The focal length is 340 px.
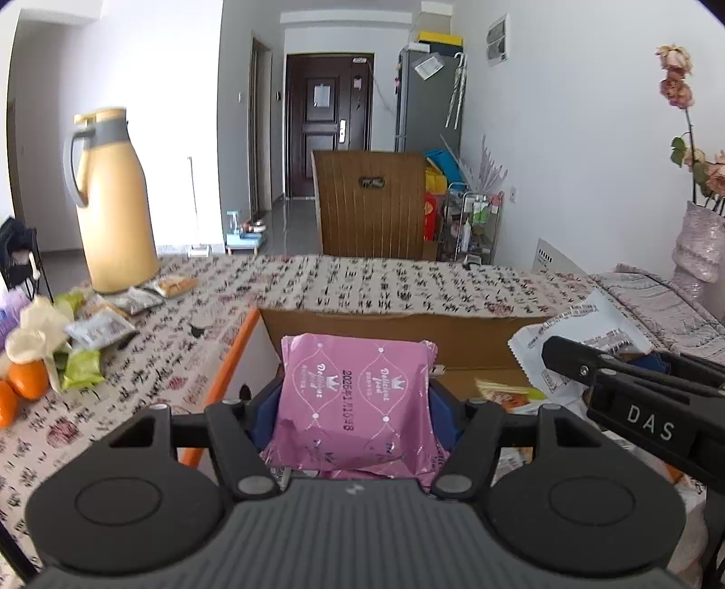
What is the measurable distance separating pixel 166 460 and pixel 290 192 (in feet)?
15.25

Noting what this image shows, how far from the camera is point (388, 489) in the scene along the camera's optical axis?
0.06 meters

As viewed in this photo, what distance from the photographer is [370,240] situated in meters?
1.13

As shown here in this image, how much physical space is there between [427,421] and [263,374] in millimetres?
202

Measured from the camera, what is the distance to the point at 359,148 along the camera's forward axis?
168.33 inches

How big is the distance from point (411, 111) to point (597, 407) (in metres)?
2.98

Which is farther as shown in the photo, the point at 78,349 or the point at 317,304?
the point at 317,304

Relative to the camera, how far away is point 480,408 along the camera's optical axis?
0.310 feet

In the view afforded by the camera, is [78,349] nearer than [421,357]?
No

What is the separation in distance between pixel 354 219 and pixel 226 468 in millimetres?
1071

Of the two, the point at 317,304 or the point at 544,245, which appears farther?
the point at 544,245

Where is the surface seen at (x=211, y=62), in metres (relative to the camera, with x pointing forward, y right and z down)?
(1.916, -1.093, -1.820)

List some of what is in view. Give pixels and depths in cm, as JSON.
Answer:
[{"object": "pink snack packet", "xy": [358, 399], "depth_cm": 13.0}, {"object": "patterned tablecloth", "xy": [363, 281], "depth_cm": 53.2}, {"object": "yellow thermos jug", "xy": [113, 204], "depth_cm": 41.7}, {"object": "open cardboard box", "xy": [453, 338], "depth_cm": 32.6}]

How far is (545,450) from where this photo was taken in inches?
2.66

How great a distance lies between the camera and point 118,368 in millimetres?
314

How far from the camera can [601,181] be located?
0.92 meters

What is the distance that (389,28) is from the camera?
3.35 metres

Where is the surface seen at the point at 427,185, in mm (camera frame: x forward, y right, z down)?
(2507, 558, -921)
